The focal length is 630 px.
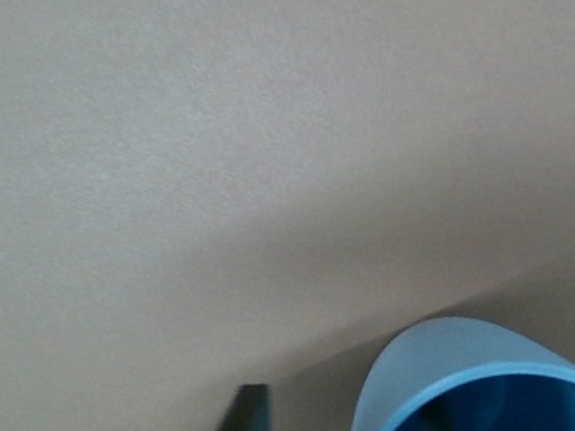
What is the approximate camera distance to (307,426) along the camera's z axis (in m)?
0.24

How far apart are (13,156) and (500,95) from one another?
0.18 meters

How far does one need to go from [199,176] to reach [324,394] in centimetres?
9.3

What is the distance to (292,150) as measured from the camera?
0.23 m

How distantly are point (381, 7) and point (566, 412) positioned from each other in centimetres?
15.1

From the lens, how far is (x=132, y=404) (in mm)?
242

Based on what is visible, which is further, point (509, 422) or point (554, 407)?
point (509, 422)

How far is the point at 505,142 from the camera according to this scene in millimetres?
224

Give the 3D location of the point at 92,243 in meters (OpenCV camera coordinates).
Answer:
(-0.068, 0.009, 0.238)

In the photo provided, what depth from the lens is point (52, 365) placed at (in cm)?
24.3

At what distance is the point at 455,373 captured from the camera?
0.15 m

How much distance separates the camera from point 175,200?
235 mm

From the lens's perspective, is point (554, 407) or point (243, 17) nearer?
point (554, 407)

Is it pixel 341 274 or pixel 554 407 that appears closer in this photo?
pixel 554 407

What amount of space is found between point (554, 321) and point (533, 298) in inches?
0.52

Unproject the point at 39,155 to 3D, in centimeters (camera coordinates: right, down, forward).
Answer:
(-8.6, -2.2, 23.6)

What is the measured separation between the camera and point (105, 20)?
0.23m

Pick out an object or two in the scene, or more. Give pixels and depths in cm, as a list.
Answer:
- blue cup (505, 428): 22.1 cm
